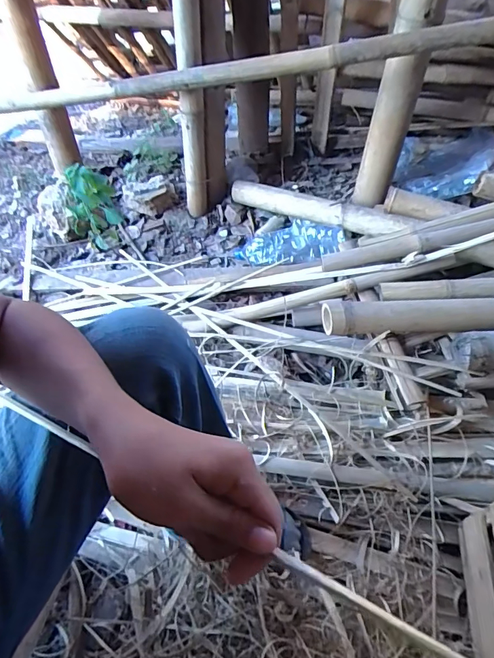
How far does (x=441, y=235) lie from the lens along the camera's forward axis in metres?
1.013

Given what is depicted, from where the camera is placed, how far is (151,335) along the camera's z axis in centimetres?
42.1

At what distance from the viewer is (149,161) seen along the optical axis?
1507 mm

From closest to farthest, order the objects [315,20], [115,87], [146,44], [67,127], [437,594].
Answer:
1. [437,594]
2. [115,87]
3. [315,20]
4. [67,127]
5. [146,44]

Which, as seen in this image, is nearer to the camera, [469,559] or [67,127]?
[469,559]

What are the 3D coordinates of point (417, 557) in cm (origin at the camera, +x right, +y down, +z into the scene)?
(28.3, 37.8, 70.7)

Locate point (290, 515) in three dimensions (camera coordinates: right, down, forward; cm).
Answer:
(7.5, 31.7, 72.8)

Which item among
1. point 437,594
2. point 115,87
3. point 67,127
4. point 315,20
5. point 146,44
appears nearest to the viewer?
point 437,594

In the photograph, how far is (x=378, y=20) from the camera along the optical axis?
1105 millimetres

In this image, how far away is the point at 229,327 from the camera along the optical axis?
994 millimetres

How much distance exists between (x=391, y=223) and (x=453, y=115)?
1.545 feet

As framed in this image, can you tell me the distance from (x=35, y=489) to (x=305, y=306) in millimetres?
728

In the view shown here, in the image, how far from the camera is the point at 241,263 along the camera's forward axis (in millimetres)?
1207

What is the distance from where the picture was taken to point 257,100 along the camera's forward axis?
1.430 m

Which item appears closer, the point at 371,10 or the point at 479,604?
the point at 479,604

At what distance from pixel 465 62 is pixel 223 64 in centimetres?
67.2

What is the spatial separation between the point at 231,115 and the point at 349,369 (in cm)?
113.6

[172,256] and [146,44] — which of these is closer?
[172,256]

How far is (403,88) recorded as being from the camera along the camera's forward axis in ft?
3.263

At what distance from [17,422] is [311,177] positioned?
1261mm

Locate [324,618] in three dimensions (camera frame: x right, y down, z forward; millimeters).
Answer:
(105, 394, 580)

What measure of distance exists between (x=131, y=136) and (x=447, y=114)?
1.114 metres

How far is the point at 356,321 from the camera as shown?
884 millimetres
